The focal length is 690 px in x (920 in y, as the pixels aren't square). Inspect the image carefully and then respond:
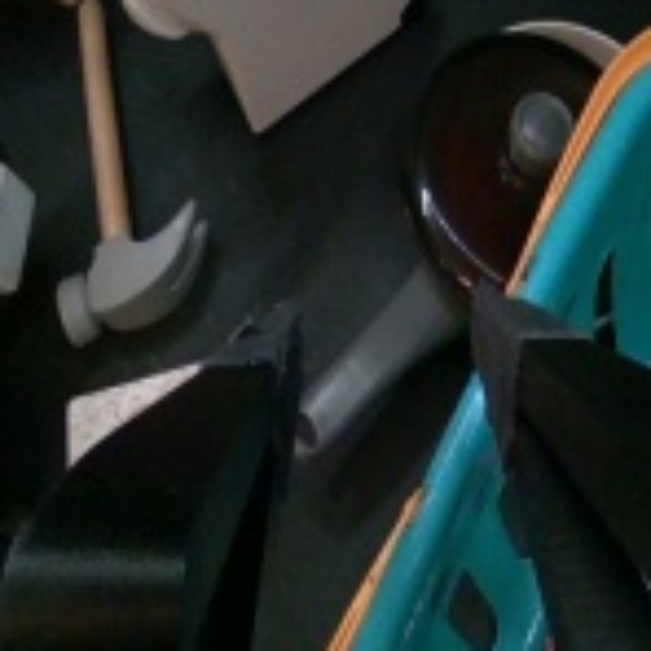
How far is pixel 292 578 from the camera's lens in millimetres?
326

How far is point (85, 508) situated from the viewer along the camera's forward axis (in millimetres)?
80

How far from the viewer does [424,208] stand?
0.31 metres

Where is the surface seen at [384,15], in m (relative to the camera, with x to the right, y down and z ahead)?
(0.033, -0.131, 0.379)

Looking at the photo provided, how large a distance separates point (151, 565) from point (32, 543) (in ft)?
0.04

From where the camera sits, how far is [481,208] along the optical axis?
0.31 metres

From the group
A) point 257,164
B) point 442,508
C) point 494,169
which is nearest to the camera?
point 442,508

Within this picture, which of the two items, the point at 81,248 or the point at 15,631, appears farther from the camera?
the point at 81,248

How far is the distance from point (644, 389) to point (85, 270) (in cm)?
35.0

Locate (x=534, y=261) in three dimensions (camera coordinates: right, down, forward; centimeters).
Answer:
(6.1, -1.4, 19.9)

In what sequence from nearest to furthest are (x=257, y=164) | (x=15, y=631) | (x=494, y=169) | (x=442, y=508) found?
(x=15, y=631) < (x=442, y=508) < (x=494, y=169) < (x=257, y=164)

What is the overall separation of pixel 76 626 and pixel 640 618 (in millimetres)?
81

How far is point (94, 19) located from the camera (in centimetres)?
43.1

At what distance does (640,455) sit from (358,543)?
0.825 feet

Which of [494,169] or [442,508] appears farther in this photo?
[494,169]

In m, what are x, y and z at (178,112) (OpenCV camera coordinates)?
(-0.089, -0.097, 0.414)

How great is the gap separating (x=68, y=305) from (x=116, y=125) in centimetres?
9.4

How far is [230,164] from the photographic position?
396mm

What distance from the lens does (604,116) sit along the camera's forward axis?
20.8cm

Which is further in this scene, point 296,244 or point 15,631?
point 296,244

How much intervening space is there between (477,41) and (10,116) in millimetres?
298

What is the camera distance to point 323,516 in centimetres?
33.1

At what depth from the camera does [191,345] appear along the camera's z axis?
1.214 feet
